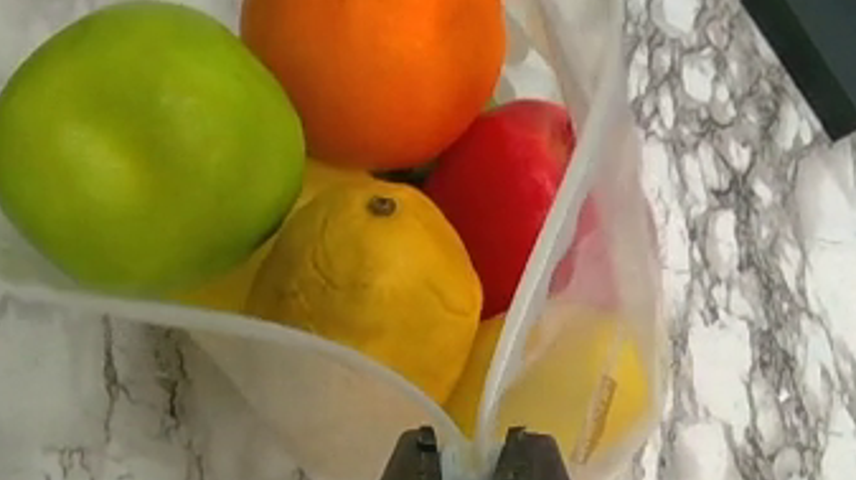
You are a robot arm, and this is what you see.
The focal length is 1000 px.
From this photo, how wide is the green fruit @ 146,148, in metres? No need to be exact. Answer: 0.07 m
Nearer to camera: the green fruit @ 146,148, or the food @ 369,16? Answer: The green fruit
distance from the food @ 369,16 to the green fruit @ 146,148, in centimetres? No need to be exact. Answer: 7 cm
